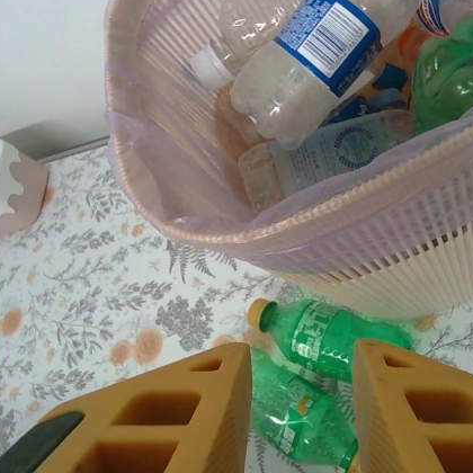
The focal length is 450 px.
With the camera held level facing south, which way from centre lies the blue cap at pixel (392, 78), east or west?
West.
Should a centred tool travel away from or towards the right side of the frame to grab the blue cap at pixel (392, 78)?
Towards.
Is the claim 'the crushed green bottle at pixel (464, 67) is nearer the camera than the blue cap at pixel (392, 78)' true?
Yes.
